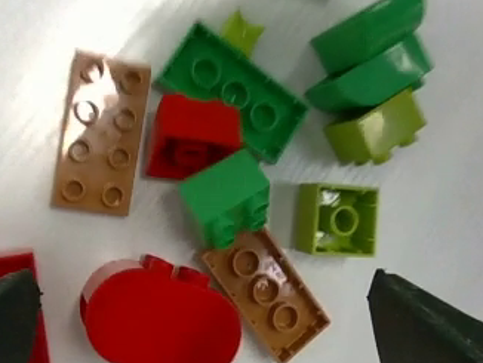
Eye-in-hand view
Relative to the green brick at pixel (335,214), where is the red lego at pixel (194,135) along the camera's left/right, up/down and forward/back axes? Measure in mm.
62 left, 30 up, 48 back

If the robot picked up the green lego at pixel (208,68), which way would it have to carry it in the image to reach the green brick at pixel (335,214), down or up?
down

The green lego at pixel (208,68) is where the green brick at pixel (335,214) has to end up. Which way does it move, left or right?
left

